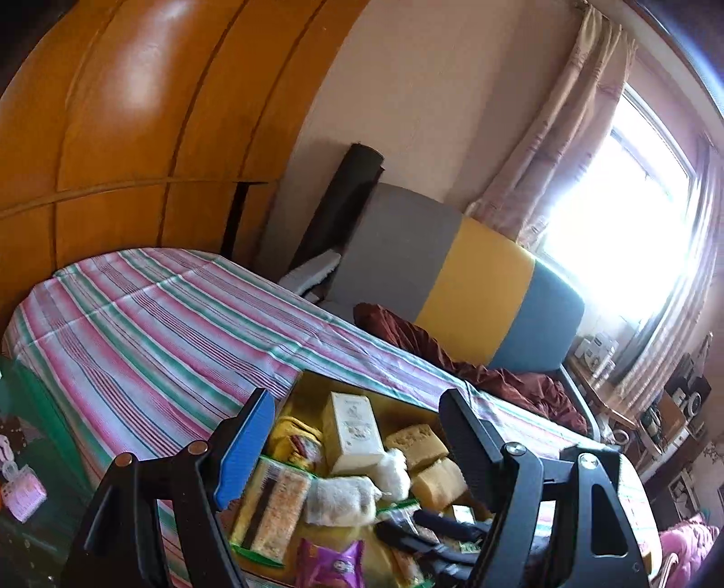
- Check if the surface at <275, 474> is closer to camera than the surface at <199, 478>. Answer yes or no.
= No.
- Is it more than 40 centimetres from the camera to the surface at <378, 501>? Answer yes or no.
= No.
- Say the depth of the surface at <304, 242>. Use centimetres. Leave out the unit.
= 118.5
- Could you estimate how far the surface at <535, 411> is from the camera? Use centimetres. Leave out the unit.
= 59.3
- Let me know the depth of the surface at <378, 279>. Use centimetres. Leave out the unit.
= 108.1
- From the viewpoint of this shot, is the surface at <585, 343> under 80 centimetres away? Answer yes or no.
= No.
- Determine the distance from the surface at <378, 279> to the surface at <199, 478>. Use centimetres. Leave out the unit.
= 104.7
